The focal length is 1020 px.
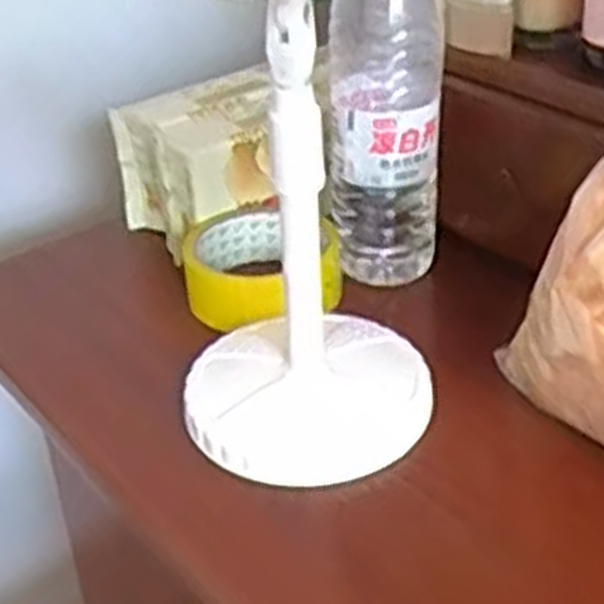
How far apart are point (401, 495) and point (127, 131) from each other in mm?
311

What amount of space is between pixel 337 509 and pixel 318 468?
2.2cm

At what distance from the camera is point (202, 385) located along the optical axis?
521 mm

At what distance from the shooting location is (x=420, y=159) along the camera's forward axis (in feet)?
1.88

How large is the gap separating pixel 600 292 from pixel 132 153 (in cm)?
36.1

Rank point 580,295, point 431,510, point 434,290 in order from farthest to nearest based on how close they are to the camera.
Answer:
point 434,290 → point 431,510 → point 580,295

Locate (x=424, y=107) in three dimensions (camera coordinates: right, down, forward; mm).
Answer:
(67, -106, 554)

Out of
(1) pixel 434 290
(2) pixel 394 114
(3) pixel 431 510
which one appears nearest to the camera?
(3) pixel 431 510

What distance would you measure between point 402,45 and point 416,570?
10.53 inches

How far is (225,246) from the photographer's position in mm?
636

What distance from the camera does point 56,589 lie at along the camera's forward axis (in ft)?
3.47

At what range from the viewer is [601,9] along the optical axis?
51.1 cm

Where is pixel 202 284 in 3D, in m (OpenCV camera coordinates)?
(-0.059, -0.011, 0.610)

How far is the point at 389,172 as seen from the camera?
22.41 inches

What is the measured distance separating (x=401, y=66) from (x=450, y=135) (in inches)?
4.22

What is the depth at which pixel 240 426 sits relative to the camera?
1.625 ft

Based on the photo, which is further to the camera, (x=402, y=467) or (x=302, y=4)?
(x=402, y=467)

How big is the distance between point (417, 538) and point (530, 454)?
79 millimetres

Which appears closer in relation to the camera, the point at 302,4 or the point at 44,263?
the point at 302,4

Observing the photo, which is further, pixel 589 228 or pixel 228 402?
pixel 228 402

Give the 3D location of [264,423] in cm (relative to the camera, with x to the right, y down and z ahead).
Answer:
(-1.8, 5.9, 49.7)

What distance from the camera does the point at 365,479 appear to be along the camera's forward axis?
0.49 meters

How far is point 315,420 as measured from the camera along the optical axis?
49.9 centimetres
